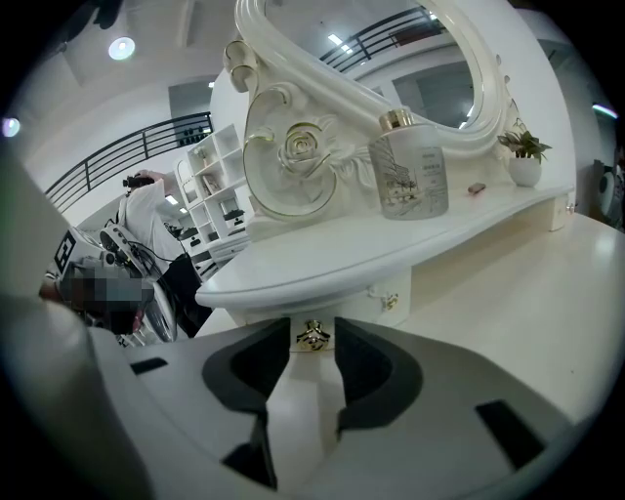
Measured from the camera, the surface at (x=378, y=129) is 0.142 m away.
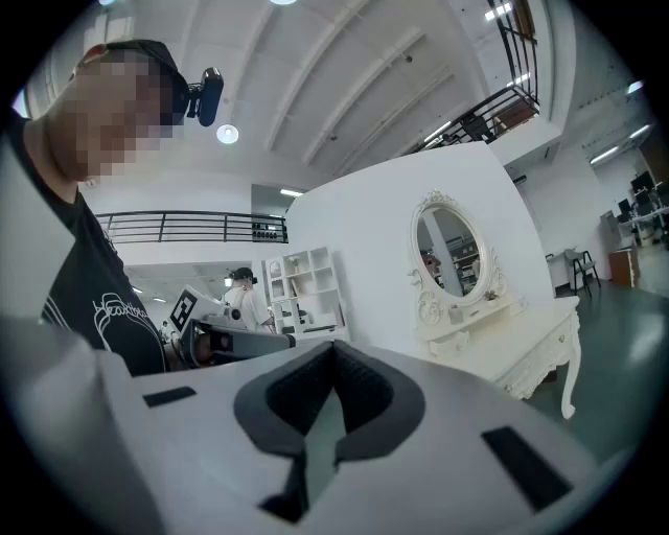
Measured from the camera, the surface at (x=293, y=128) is 3.732 m away.
